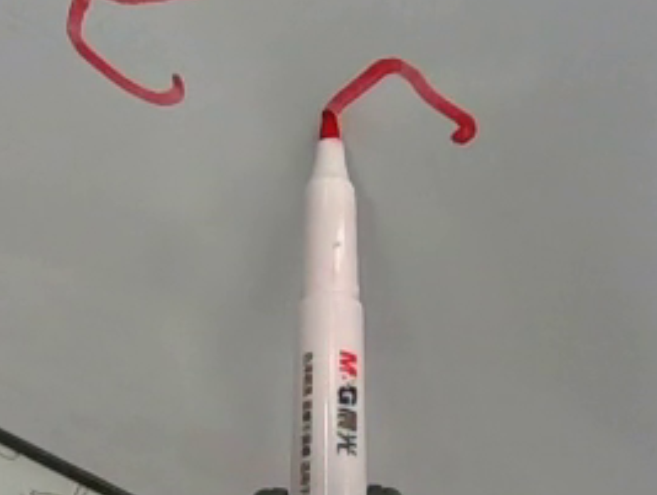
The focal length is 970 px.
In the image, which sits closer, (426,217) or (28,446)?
(426,217)

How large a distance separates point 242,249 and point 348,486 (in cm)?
8.6

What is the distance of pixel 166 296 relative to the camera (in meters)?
0.21

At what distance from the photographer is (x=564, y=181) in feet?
0.57

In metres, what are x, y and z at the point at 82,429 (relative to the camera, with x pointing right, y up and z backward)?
(-0.064, -0.047, -0.247)

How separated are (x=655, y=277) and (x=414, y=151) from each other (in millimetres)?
52

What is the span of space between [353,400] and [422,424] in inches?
3.61

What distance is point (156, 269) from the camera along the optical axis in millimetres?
211

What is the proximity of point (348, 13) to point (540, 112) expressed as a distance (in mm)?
36

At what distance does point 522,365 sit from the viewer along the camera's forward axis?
8.10 inches

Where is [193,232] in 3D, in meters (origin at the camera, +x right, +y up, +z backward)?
(-0.028, 0.003, -0.202)

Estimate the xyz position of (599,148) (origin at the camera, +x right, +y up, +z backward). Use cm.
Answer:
(4.6, 1.7, -16.9)

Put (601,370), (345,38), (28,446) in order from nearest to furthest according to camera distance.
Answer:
(345,38) < (601,370) < (28,446)

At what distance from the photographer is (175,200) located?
0.20 metres

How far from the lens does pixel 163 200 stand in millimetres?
200

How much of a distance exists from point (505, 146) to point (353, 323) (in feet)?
0.17

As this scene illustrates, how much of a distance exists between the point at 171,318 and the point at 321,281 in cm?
8.1

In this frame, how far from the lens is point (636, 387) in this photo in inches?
7.95

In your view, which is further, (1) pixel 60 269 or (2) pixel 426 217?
(1) pixel 60 269

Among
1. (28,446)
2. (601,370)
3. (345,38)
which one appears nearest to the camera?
(345,38)

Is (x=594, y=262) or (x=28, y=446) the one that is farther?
(x=28, y=446)

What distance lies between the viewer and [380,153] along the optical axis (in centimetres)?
18.0

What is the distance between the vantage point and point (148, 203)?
0.661 feet
